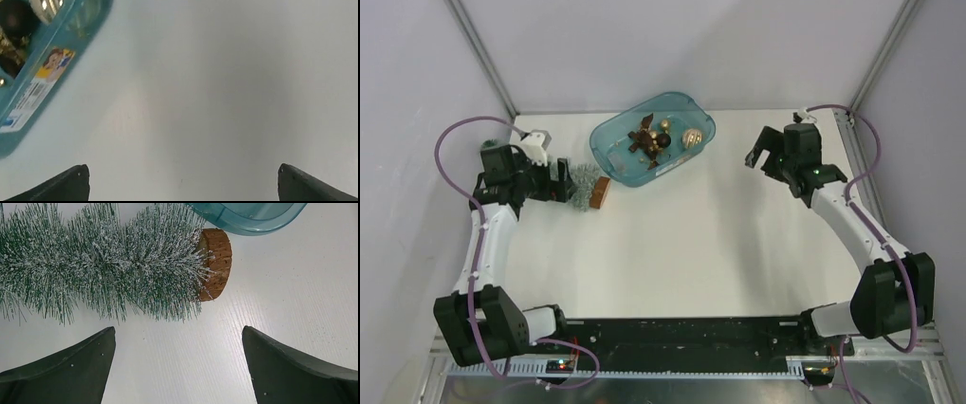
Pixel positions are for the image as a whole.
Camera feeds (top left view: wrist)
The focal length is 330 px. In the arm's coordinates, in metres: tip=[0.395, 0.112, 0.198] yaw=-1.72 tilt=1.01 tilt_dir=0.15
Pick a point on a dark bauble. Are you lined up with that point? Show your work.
Dark bauble: at (17, 16)
Spot straight below the gripper: (264, 161)
Gap right in the picture ≈ -0.278 m
Gap up in the picture ≈ 0.174 m
Picture right, in the arm's axes = (cos(yaw), sin(yaw)) = (cos(-1.72), sin(-1.72)) = (-0.149, -0.989)
Picture up, in the arm's axes = (-sin(yaw), cos(yaw)) = (0.989, -0.149)
Move = gap right · picture right + gap up · picture up = -0.278 · (-0.149, -0.989) + 0.174 · (0.989, -0.149) = (0.214, 0.249) m
Goal = tip + move = (0.395, 0.112) + (0.214, 0.249) = (0.609, 0.361) m
Length of the move = √(0.214² + 0.249²) = 0.328 m
Lined up (within 0.02 m)? 0.328 ≥ 0.02, so no
